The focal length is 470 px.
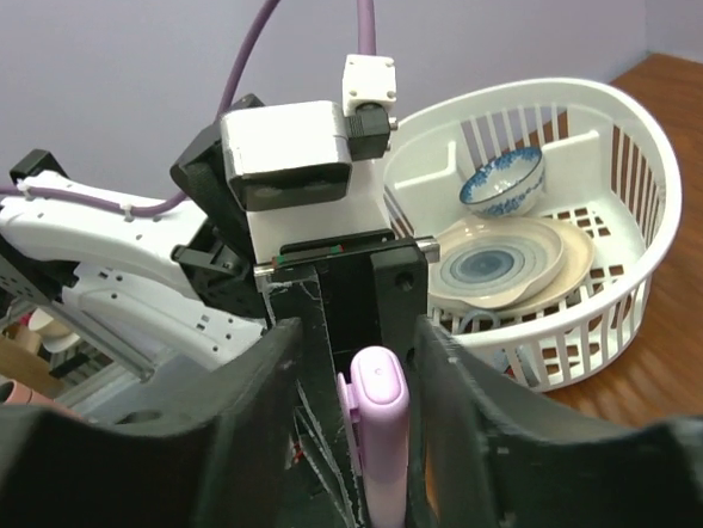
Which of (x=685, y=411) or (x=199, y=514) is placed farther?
(x=685, y=411)

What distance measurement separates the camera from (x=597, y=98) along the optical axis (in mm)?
544

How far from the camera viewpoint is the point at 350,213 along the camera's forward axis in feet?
0.64

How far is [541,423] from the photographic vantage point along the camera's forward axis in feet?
0.22

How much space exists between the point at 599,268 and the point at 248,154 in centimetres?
52.7

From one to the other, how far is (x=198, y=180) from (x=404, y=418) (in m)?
0.17

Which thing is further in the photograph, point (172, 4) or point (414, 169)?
point (414, 169)

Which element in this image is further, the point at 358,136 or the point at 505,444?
the point at 358,136

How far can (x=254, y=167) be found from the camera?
0.489ft

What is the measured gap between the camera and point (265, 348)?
0.369 feet

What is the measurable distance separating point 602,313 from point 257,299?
268mm

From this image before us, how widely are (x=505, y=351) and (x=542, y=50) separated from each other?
565mm

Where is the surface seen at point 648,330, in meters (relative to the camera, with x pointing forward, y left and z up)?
(0.492, -0.319, -0.071)

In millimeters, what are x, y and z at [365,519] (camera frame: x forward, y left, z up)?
(170, -5, -94)

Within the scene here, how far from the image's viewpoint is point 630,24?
0.78m

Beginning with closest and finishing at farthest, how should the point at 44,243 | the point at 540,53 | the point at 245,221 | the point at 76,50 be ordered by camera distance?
the point at 245,221 → the point at 44,243 → the point at 76,50 → the point at 540,53

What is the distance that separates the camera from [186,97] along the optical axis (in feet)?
2.01

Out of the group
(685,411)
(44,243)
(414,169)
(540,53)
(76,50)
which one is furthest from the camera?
(540,53)

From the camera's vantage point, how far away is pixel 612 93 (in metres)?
0.52

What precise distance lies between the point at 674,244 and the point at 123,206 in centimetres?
58.6

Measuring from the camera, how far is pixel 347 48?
2.152ft

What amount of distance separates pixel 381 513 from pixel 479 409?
0.09 m

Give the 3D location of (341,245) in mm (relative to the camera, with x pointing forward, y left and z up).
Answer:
(198, 4, 8)
